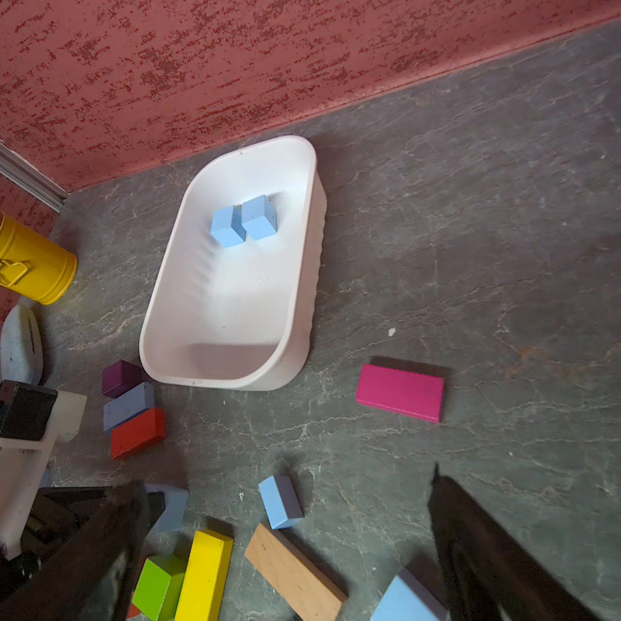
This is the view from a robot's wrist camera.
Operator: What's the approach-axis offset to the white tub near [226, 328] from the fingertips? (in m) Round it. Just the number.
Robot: 0.26
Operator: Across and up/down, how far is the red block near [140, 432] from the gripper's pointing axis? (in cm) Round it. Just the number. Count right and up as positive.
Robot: [-15, -18]
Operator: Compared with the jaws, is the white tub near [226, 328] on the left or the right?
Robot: left
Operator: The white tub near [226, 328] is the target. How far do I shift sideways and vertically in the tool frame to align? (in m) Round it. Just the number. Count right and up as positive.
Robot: [-0.06, -0.10]
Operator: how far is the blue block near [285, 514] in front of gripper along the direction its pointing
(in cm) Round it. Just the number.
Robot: 10
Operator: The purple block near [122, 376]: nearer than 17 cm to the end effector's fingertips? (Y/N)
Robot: N.
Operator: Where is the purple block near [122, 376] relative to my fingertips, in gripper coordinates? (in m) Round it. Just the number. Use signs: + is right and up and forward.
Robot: [-0.18, -0.15, 0.25]
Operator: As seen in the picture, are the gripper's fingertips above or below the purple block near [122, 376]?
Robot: Below.
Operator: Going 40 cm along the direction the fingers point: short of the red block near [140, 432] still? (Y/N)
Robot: N.
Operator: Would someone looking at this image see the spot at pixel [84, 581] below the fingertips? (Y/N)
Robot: Y.
